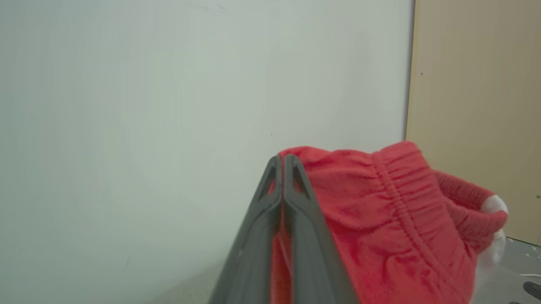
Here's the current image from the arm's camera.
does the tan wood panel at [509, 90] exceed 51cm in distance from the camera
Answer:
Yes
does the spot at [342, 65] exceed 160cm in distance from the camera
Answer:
No
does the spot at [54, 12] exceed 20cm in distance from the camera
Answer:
Yes
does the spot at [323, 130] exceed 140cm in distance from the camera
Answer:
No
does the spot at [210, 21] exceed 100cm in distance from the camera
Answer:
No
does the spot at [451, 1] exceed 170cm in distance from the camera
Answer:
No
